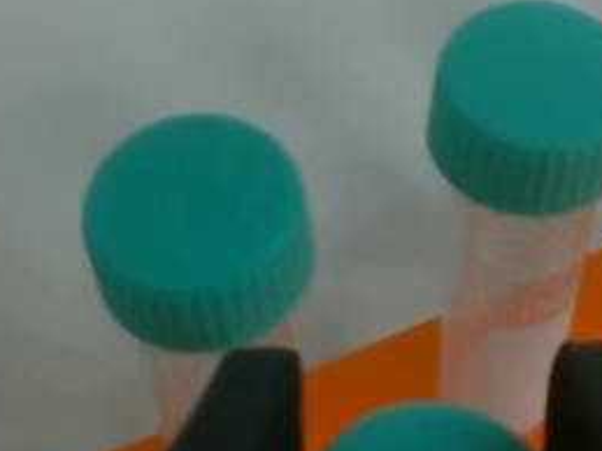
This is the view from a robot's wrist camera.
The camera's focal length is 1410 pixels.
pixel column 217, row 96 camera depth - 29.1 cm
pixel column 254, row 87 depth - 29.2 cm
range to pixel column 249, row 368 - 11.7 cm
